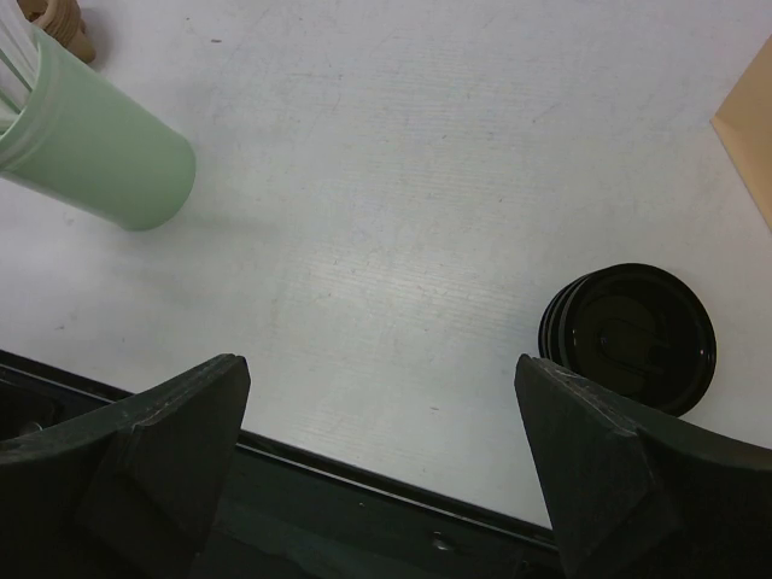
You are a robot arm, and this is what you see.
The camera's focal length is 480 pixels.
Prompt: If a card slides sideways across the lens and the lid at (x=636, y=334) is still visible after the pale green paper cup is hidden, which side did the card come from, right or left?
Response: left

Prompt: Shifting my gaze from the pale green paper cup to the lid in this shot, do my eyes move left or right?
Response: right

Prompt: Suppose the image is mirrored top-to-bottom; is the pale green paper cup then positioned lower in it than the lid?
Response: yes

